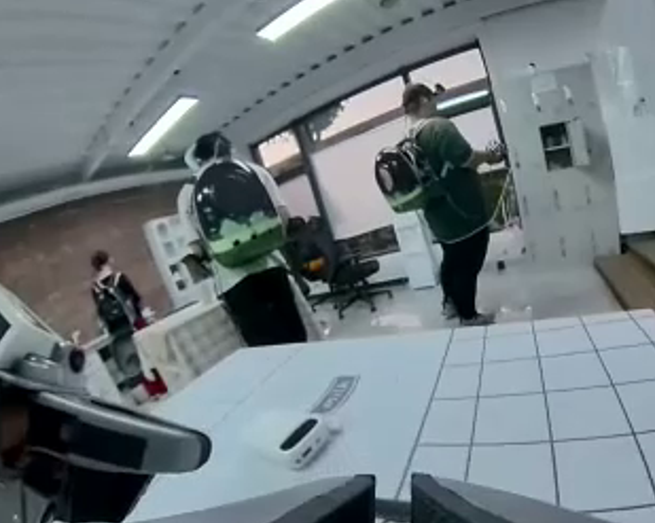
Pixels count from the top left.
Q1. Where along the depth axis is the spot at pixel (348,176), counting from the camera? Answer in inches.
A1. That's 172.8 inches.

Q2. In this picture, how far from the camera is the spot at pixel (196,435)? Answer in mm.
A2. 181 millimetres, roughly.

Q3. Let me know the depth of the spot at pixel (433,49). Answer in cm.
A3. The camera is 323.9 centimetres from the spot at pixel (433,49).

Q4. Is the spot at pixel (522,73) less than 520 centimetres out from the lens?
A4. Yes.

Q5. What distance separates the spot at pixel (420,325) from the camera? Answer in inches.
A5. The camera is 100.5 inches from the spot at pixel (420,325).

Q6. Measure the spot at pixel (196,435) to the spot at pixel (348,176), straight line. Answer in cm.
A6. Approximately 440.7 centimetres.

